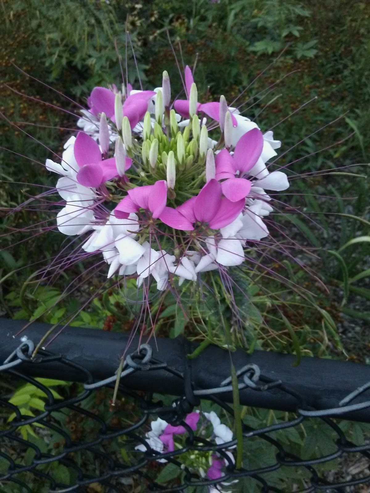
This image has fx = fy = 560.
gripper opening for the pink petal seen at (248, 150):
0.014 m.
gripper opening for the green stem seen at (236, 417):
0.003 m.
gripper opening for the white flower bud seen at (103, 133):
0.005 m.
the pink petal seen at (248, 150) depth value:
0.305 m.
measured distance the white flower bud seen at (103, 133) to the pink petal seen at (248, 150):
0.083 m.
